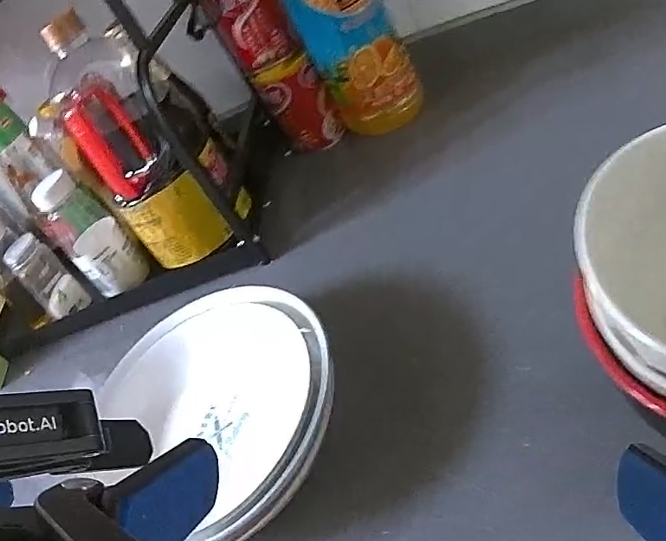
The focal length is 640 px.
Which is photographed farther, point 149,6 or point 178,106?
point 149,6

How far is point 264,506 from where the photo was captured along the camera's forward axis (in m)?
0.32

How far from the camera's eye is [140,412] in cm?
45.1

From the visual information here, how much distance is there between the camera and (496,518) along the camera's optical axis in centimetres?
29.9

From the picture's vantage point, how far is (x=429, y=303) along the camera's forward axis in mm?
420

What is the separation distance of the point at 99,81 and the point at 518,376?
368 mm

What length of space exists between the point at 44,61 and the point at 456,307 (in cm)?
51.3

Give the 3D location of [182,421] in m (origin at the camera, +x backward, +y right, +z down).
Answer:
(-0.434, -0.107, 0.103)

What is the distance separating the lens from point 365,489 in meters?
0.35

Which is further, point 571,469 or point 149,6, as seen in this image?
point 149,6

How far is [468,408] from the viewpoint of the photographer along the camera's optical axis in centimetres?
35.2

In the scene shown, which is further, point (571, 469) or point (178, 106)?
point (178, 106)

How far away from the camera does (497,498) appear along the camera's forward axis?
1.005ft

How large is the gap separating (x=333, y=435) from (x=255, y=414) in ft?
0.17

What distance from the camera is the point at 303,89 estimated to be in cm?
57.8

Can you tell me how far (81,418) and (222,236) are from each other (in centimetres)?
34.8

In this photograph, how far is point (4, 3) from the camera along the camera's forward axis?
0.58 meters

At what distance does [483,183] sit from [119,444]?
0.35m

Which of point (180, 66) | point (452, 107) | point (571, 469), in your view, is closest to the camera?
point (571, 469)

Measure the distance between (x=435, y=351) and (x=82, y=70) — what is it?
33.2 cm

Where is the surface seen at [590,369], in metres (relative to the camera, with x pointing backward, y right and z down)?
(-0.330, 0.140, 0.054)

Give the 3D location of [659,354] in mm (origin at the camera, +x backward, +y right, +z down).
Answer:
(-201, 112, 29)

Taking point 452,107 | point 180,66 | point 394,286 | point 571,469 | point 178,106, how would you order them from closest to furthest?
point 571,469 → point 394,286 → point 178,106 → point 452,107 → point 180,66
